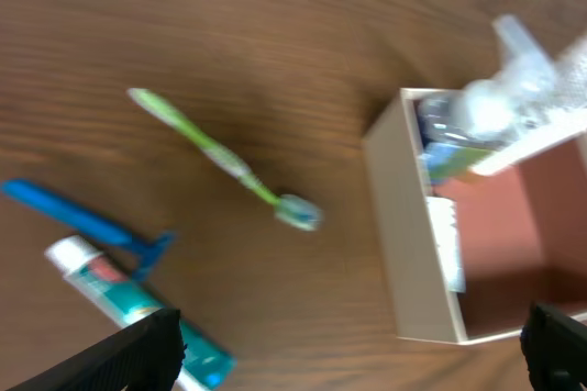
Operator: Is it a move to the right to line the TCP up with the toothbrush at (295, 210)? Reply YES or NO.
Robot: NO
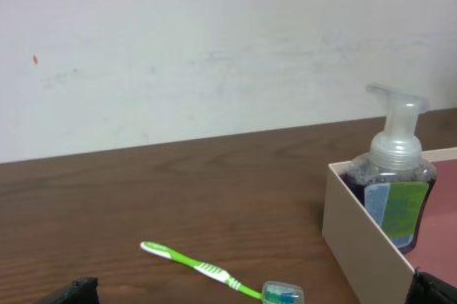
Operator: Is it a move to the right to line the TCP up with the toothbrush at (280, 296)? Reply YES or NO.
Robot: YES
